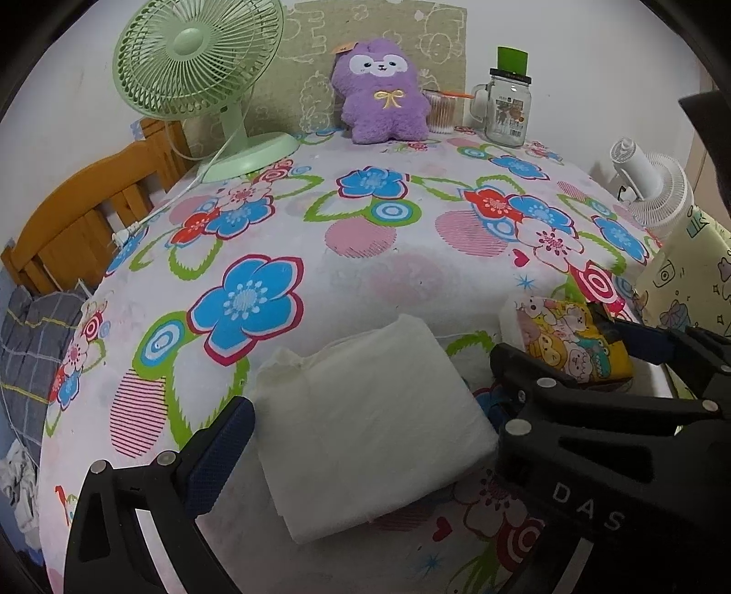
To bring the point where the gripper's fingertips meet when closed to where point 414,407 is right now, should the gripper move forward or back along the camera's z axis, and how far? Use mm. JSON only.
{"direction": "back", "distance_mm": 26}

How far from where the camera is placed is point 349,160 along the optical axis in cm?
31.7

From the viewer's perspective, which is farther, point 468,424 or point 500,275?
point 500,275

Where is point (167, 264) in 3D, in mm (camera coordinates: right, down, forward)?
(-184, -50, 206)

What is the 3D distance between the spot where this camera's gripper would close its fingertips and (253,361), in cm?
6.4

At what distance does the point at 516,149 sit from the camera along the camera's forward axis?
0.37 metres

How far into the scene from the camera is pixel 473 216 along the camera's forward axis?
0.719ft

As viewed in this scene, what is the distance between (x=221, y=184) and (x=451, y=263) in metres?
0.32

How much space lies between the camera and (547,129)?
45.6 cm

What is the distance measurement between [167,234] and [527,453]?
0.35m

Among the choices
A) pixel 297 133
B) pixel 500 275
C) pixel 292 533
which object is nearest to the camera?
pixel 292 533

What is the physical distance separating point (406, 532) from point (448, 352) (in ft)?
0.29

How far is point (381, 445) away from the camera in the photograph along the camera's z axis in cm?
9.7

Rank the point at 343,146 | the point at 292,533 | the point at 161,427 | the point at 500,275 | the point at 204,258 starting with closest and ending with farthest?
1. the point at 292,533
2. the point at 161,427
3. the point at 500,275
4. the point at 204,258
5. the point at 343,146

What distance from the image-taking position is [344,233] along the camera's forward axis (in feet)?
0.69

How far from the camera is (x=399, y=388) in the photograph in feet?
0.36

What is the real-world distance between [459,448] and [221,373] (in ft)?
0.41

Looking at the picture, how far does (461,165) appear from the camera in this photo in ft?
0.98

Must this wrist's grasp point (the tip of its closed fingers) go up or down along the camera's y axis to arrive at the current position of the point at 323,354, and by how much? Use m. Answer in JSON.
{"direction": "up", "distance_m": 0.019}

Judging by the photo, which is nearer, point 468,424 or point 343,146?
point 468,424

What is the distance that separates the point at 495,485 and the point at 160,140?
25.56 inches

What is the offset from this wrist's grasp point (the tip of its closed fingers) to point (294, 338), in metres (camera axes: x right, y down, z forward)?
(-0.040, -0.024, 0.020)

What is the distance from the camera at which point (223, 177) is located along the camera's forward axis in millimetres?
323

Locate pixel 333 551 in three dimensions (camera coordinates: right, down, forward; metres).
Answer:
(-0.014, 0.093, 0.084)

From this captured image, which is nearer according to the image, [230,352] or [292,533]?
[292,533]

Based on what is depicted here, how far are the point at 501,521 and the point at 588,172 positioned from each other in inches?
35.19

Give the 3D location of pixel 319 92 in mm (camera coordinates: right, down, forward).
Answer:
(-90, -419, 387)
